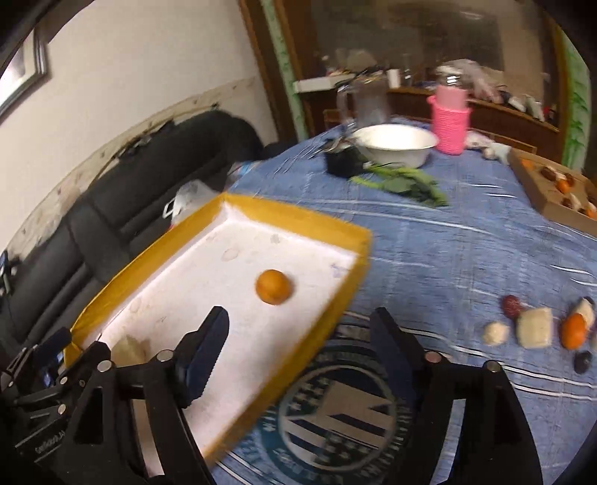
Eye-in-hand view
Q: what depth is the surface at x=304, y=251 at
(Unit: inches) No need to be exact.
A: Around 10 inches.
Q: Determine whether the surface at x=422, y=217 or the surface at x=469, y=157 is closer to the camera.
A: the surface at x=422, y=217
Q: Would the surface at x=390, y=367 be farther from the viewpoint than the surface at x=374, y=391?
A: Nope.
Q: Of the surface at x=250, y=55 and the surface at x=275, y=314, which has the smaller depth?
A: It looks like the surface at x=275, y=314 is nearer.
